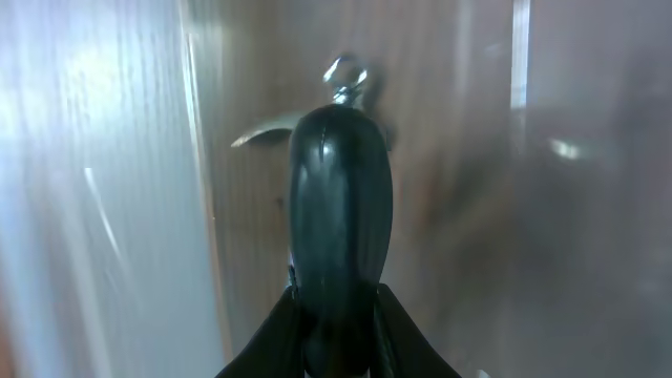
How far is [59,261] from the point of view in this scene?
0.577ft

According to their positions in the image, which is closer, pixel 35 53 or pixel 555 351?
pixel 35 53

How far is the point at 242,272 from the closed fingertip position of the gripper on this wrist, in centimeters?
10.3

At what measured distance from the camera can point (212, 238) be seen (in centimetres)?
17.9

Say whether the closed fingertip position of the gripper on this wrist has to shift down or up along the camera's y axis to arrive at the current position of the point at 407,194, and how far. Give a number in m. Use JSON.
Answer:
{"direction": "up", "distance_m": 0.031}

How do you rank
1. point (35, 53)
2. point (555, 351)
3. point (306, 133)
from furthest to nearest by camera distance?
point (555, 351) > point (35, 53) > point (306, 133)

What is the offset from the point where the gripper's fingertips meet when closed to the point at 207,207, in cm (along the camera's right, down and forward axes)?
(-6.5, -2.5, 8.1)

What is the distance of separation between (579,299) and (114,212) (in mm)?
267

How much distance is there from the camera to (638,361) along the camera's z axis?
215 millimetres

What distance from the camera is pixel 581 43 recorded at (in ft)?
0.564

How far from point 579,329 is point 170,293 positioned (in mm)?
242

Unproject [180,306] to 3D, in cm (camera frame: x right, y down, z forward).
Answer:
(-8.4, 6.5, 18.6)

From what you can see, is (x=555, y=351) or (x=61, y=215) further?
(x=555, y=351)

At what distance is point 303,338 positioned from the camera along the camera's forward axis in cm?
7.8

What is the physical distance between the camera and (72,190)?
16.9cm

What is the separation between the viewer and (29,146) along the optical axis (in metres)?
0.163

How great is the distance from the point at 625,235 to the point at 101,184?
0.950ft

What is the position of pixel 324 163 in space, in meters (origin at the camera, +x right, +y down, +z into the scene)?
(-0.002, -0.005, 0.067)

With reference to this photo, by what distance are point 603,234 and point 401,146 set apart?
0.132 meters

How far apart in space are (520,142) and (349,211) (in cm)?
15.2

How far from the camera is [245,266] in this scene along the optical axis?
0.184 meters

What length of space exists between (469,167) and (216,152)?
0.433ft

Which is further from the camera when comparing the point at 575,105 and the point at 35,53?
the point at 575,105

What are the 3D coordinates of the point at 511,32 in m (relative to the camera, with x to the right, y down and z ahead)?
(0.089, -0.077, 0.168)

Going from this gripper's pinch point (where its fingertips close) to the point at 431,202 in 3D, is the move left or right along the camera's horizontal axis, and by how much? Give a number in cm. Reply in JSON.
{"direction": "right", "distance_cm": 5.3}

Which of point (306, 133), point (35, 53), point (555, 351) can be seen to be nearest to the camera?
point (306, 133)

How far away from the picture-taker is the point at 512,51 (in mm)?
170
